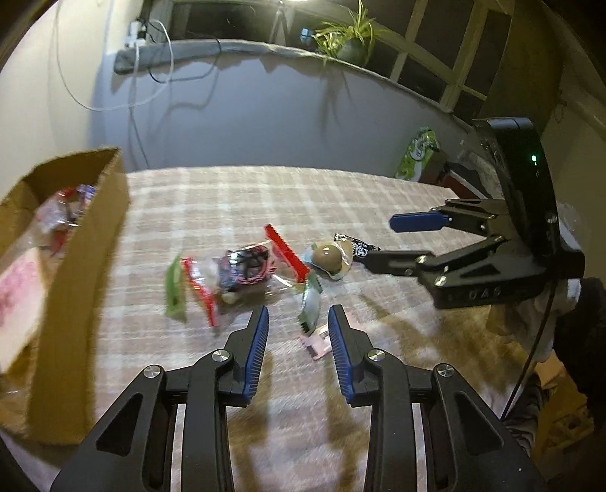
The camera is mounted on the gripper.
[request] nearer the camera? the plaid tablecloth seen at (235, 197) or the green package seen at (416, 155)
[reply] The plaid tablecloth
[request] nearer the camera? the brown jelly cup seen at (329, 255) or the pink packet seen at (316, 340)
[reply] The pink packet
[request] nearer the camera? pixel (217, 255) or the black-and-white candy seen at (356, 246)
[reply] Pixel (217, 255)
[request] nearer the camera? pixel (154, 220) or pixel (210, 357)
[reply] Pixel (210, 357)
[request] nearer the camera? pixel (222, 226) or pixel (181, 89)
[reply] Pixel (222, 226)
[request] nearer the camera? pixel (344, 91) or pixel (349, 200)
[reply] Pixel (349, 200)
